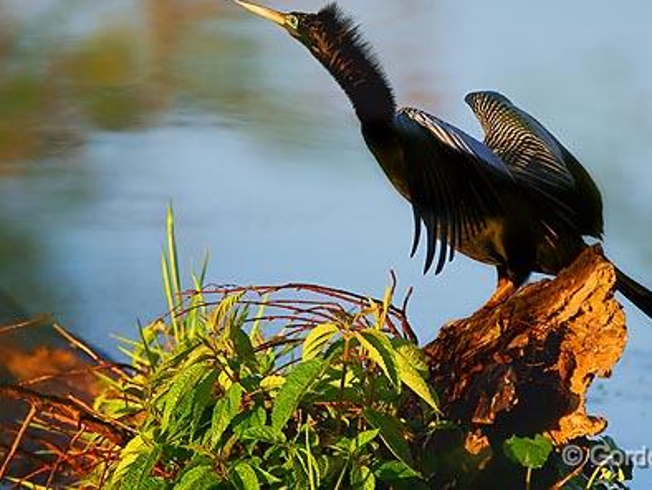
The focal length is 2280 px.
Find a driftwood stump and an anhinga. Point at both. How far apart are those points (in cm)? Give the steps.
Driftwood stump: pixel (532, 358), depth ≈ 251.0 cm
Anhinga: pixel (485, 184), depth ≈ 265.8 cm
Offset in the image plane ≈ 19.8 cm
Depth offset = 265.8 - 251.0 = 14.8 cm
Total distance = sqrt(offset in the image plane^2 + depth offset^2) = sqrt(19.8^2 + 14.8^2) = 24.7 cm
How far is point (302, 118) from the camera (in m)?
3.42
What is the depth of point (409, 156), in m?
2.68
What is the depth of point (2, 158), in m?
3.46
